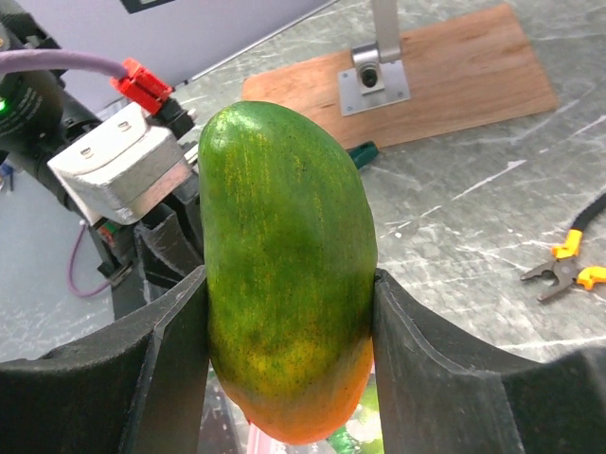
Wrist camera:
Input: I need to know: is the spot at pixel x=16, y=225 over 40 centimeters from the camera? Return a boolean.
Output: True
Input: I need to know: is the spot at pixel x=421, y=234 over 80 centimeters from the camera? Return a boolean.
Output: False
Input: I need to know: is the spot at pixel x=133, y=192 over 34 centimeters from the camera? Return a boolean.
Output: False
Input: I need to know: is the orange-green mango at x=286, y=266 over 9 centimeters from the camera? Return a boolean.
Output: True
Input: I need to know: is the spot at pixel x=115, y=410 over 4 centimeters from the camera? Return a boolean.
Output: True
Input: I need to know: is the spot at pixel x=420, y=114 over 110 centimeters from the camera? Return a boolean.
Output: False
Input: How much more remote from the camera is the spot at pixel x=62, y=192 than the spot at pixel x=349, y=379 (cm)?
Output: About 12.4 centimeters.
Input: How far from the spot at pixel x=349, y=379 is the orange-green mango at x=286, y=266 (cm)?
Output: About 4.6 centimeters.
